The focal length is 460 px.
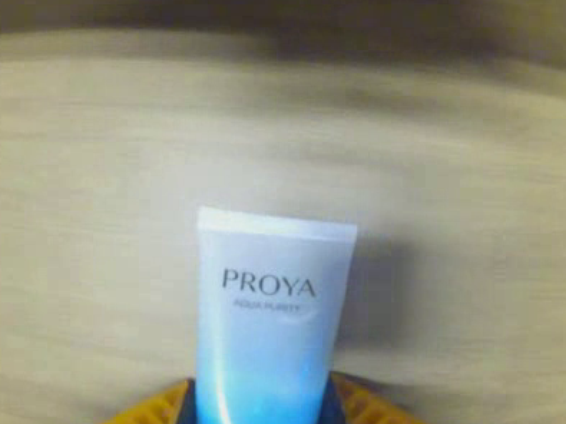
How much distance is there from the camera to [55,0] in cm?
15.5

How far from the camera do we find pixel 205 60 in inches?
6.05

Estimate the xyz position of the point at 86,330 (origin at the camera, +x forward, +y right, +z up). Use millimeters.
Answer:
(143, -66, -47)

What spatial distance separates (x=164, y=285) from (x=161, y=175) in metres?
0.042

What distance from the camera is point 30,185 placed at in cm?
14.9

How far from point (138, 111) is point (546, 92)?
154 mm

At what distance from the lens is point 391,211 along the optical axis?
0.148 metres

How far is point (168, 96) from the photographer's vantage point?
0.153m

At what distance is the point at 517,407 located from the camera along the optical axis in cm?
13.9

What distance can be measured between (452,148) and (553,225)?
51 millimetres

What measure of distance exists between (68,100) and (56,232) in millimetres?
56

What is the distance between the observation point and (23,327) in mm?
142

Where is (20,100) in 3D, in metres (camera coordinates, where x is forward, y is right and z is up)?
(0.152, -0.101, 0.049)

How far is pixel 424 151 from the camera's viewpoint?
0.150 metres

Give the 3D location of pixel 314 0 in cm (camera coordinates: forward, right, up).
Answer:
(15.6, 1.2, 9.1)

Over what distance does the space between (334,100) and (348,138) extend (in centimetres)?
1.6

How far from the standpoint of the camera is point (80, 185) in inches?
5.87

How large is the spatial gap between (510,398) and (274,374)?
94mm
